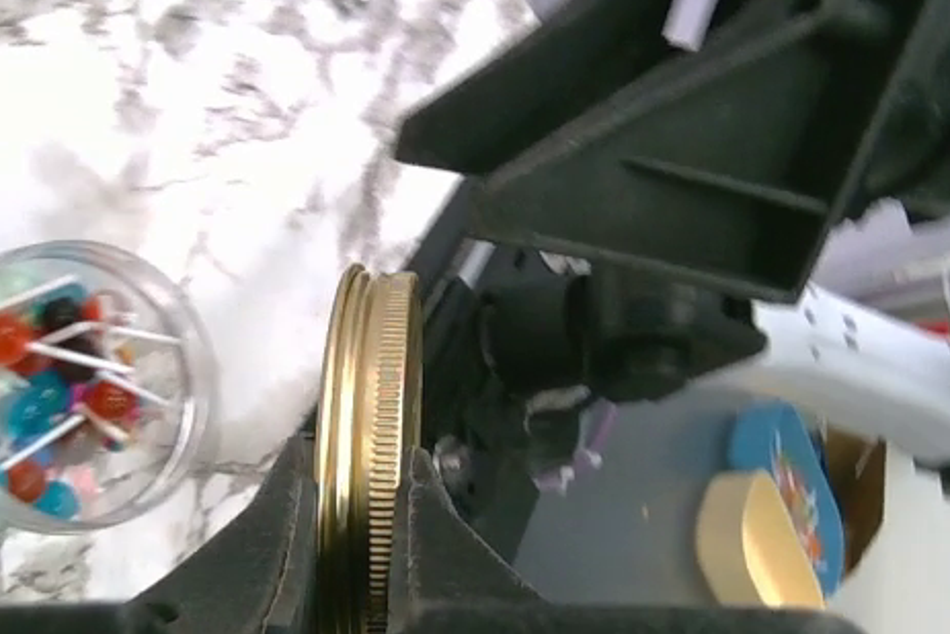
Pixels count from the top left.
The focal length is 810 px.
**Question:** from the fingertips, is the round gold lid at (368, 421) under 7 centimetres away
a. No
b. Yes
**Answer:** b

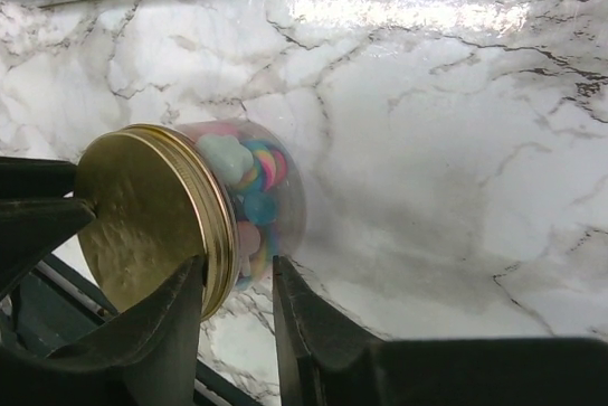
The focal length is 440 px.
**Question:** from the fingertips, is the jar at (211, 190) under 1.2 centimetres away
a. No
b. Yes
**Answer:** a

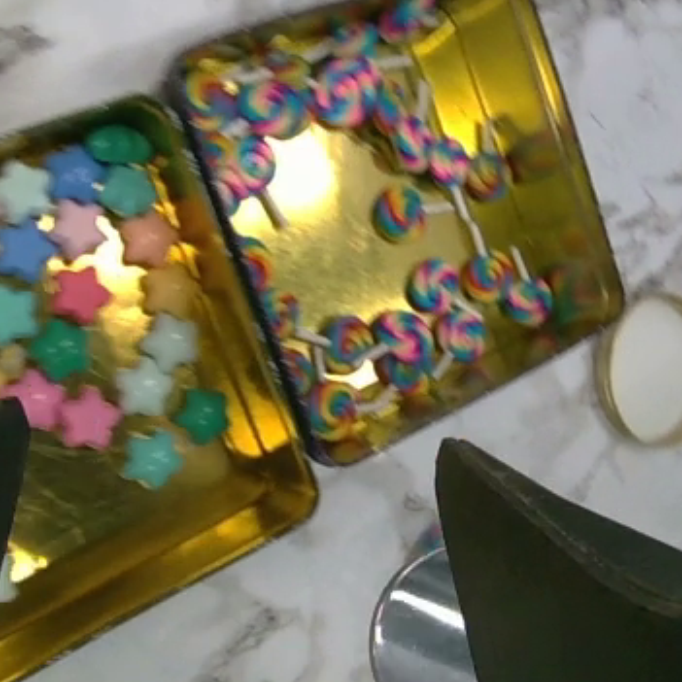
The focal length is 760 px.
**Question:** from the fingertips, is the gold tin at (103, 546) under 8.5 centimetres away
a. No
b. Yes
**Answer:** a

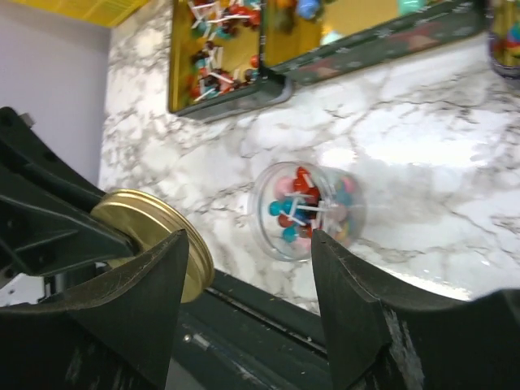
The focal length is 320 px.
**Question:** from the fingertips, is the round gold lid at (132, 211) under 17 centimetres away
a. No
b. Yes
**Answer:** b

